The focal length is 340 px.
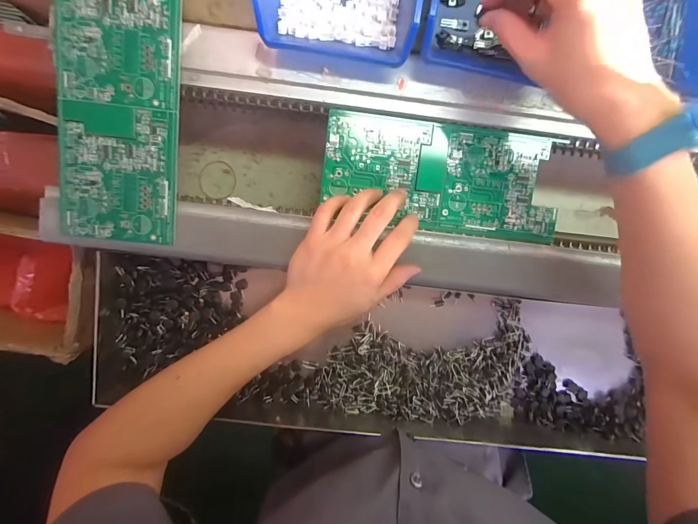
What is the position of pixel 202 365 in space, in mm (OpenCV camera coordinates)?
(-122, 87, 284)

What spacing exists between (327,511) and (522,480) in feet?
0.908

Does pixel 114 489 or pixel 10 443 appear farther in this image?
pixel 10 443

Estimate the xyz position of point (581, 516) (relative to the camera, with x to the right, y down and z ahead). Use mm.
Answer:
(379, 415, 556)

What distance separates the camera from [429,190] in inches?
12.31

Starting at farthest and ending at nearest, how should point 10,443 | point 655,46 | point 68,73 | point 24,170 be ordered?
point 10,443
point 24,170
point 655,46
point 68,73

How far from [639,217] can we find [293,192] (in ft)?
1.064

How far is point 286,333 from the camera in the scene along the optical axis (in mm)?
291

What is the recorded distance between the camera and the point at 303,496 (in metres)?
0.256

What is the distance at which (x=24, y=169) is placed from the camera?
403 mm

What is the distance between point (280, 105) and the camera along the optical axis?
30.3 cm

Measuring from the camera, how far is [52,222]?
293 mm

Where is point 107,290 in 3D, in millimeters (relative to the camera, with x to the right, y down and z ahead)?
(-236, 28, 333)

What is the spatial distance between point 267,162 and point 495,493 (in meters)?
0.391

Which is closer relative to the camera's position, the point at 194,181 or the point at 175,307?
the point at 175,307

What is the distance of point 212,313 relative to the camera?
1.171ft

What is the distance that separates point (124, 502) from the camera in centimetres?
27.7

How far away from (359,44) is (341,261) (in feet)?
0.589

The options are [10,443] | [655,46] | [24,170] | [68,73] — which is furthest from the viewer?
[10,443]

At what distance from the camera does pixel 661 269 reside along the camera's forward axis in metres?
0.233

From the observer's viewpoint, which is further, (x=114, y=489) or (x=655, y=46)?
(x=655, y=46)

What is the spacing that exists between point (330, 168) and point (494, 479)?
0.394m

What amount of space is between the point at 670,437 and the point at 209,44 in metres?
0.459
